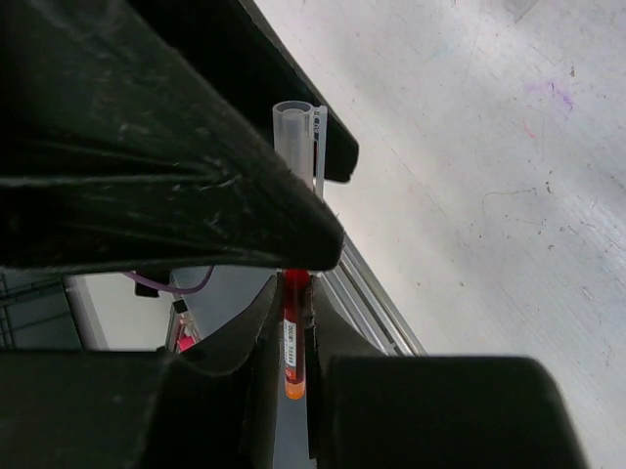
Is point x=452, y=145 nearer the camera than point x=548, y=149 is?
Nope

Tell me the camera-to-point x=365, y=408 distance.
3.2 centimetres

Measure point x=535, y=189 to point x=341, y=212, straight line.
16.8 centimetres

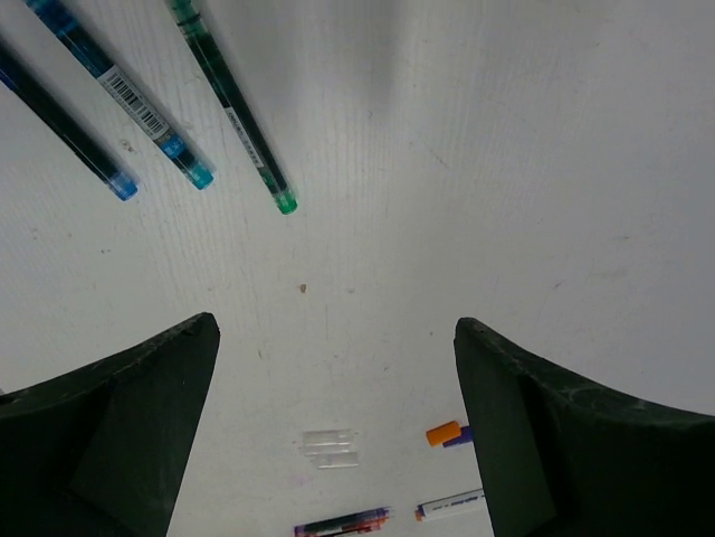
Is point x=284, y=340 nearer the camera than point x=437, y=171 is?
Nope

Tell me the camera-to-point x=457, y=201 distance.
23.7 centimetres

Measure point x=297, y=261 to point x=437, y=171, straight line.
9.1 centimetres

